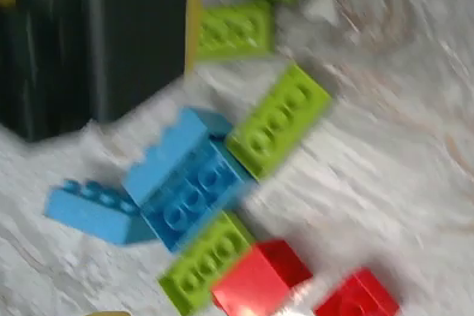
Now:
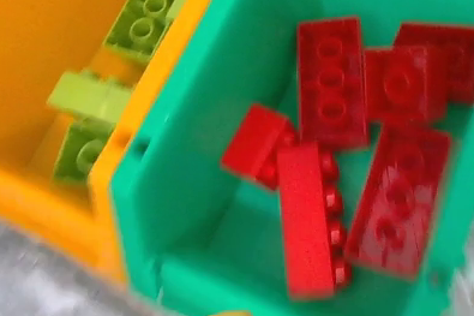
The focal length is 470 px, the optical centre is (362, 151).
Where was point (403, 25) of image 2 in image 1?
out of view
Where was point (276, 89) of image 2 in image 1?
out of view
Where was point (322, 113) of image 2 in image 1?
out of view
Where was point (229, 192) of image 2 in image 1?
out of view
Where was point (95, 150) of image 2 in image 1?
out of view
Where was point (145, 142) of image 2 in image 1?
out of view
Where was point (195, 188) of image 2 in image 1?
out of view
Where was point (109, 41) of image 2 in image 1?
out of view
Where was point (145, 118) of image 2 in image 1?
out of view
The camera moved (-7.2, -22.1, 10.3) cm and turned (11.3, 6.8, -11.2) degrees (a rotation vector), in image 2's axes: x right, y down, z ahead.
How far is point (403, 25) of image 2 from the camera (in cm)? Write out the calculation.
In image 1: out of view, so can't triangulate
Depth ≈ 22.6 cm
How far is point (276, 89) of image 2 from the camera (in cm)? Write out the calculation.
In image 1: out of view, so can't triangulate
Depth ≈ 23.6 cm
